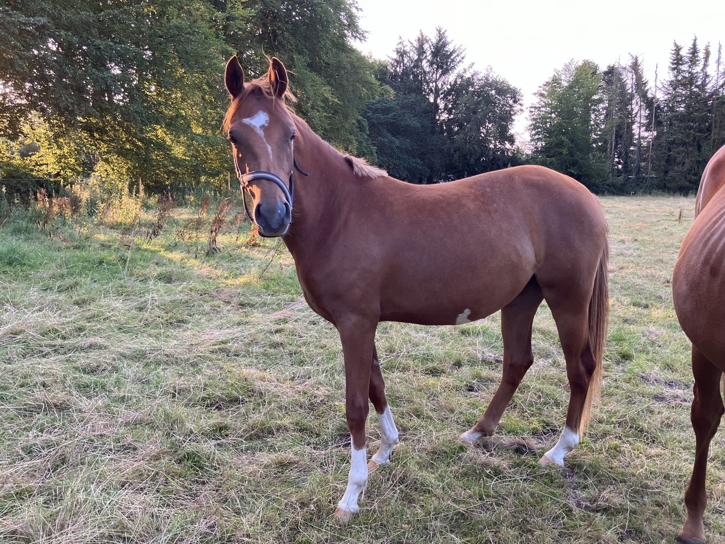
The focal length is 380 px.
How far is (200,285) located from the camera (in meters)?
5.02

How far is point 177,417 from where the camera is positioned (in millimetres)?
2512

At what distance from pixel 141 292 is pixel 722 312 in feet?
17.0

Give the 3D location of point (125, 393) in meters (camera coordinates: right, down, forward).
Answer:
(-1.73, 0.89, 2.78)

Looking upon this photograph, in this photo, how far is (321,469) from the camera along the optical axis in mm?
2201

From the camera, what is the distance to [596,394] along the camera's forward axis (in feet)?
8.05

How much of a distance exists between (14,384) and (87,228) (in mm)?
5422

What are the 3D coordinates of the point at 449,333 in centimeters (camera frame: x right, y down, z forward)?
(93, 67, 411)

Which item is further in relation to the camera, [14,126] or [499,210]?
[14,126]

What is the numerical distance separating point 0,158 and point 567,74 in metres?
38.8

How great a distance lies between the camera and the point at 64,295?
170 inches

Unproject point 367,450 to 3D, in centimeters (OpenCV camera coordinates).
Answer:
(3, 114, 244)

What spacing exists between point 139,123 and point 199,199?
8.38ft

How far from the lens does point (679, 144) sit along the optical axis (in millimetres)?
27938

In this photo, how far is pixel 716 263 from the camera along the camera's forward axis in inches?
51.1

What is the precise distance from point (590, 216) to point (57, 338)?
4392 mm

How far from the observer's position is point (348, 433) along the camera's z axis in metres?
2.54

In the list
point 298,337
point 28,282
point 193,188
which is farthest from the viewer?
point 193,188

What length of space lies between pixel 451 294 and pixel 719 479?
5.96 feet

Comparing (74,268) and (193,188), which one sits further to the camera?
(193,188)

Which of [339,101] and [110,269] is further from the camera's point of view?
[339,101]

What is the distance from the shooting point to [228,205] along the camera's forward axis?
6.79 meters

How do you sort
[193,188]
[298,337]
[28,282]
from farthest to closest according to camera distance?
[193,188]
[28,282]
[298,337]
